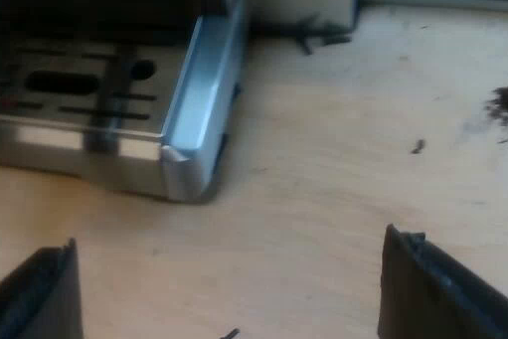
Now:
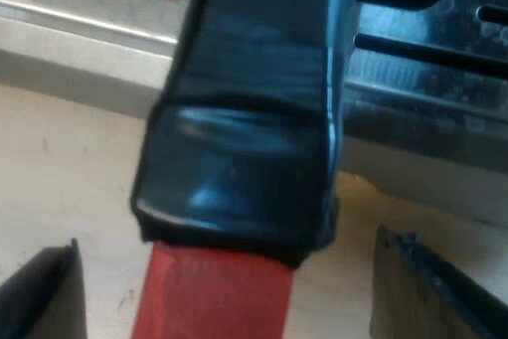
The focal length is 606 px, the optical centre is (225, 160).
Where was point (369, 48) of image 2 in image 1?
[72, 111]
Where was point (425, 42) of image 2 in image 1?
[95, 106]
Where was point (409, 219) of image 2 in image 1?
[120, 207]
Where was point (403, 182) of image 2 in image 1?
[102, 178]
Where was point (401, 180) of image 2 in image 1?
[100, 177]
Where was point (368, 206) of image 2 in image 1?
[101, 203]
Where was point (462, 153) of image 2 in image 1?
[106, 149]
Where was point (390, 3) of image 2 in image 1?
[86, 94]
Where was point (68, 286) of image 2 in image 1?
on the gripper
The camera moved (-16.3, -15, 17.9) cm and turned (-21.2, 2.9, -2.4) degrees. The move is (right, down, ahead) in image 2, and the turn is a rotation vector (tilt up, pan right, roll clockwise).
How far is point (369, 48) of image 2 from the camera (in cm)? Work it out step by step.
Match in image 1: (72, 111)
Lens distortion: small
With the camera's turn undone = (72, 111) rotated by (21.2, -2.9, 2.4) degrees = (27, -144)
Parallax in x = 27 - 369 = -342 px
Pixels from centre = 27 - 225 = -198 px
Depth = (focal length * move right - pixels from centre * move ahead) / parallax = (606 * (-16.3) - (-198) * 17.9) / (-342) = (-9877.8 - (-3544.2)) / (-342) = -6333.6 / (-342) = 18.5 cm
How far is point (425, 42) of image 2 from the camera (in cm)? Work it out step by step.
Match in image 1: (95, 106)
Lens distortion: small
With the camera's turn undone = (95, 106) rotated by (21.2, -2.9, 2.4) degrees = (53, -149)
Parallax in x = 53 - 425 = -372 px
Pixels from centre = 53 - 225 = -172 px
Depth = (focal length * move right - pixels from centre * move ahead) / parallax = (606 * (-16.3) - (-172) * 17.9) / (-372) = (-9877.8 - (-3078.8)) / (-372) = -6799 / (-372) = 18.3 cm
